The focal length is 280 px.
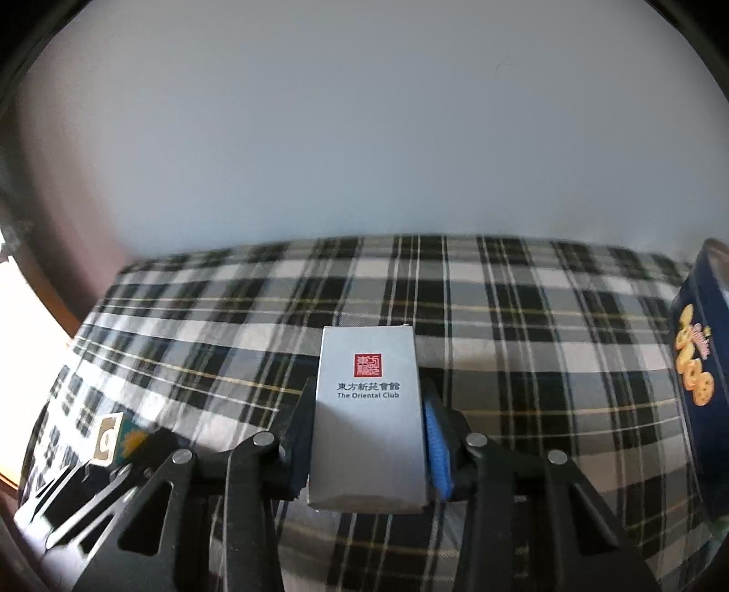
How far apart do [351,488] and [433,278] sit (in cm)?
15.1

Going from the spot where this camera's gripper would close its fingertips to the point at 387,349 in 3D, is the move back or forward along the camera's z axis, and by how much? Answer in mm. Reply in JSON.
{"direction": "back", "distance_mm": 19}

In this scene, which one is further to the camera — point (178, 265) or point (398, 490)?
point (178, 265)

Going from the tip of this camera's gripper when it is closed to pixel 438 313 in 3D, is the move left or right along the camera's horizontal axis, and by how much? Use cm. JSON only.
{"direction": "right", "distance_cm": 4.3}

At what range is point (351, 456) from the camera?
0.269 ft

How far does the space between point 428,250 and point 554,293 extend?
104 mm

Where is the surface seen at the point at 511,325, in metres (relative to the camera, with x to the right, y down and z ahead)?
(0.088, 0.007, 0.155)

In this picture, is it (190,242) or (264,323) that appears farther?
(190,242)

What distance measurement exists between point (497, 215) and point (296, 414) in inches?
8.85

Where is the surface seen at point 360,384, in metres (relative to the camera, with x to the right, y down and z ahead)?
(-0.003, 0.026, 0.100)

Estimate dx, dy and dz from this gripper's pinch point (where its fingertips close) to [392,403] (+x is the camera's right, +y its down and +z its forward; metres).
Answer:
(0.007, -0.005, -0.035)

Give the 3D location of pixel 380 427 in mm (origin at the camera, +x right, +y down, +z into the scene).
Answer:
(4, 38, 88)

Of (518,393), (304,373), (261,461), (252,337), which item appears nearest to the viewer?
(261,461)

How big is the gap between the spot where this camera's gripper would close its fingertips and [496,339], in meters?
0.080

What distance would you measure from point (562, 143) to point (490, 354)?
0.184 metres

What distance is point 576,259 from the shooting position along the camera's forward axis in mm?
186

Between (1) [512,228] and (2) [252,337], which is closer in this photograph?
(2) [252,337]

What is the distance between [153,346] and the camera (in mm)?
190

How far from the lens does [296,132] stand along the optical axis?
0.195 meters

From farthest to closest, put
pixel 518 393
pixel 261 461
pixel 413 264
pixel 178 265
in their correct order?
pixel 178 265
pixel 413 264
pixel 518 393
pixel 261 461

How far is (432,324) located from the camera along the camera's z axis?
16.5cm

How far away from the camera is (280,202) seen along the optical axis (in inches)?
9.75

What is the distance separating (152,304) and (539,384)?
0.340 metres

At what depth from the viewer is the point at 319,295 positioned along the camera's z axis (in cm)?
19.9

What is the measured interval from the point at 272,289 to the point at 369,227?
0.106m

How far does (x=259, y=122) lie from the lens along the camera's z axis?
19.0 centimetres

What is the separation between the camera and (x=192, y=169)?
227 mm
